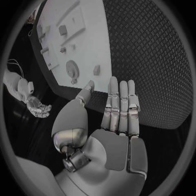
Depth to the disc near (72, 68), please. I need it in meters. 0.173 meters.
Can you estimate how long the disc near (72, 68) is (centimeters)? That's around 7.4 centimeters.
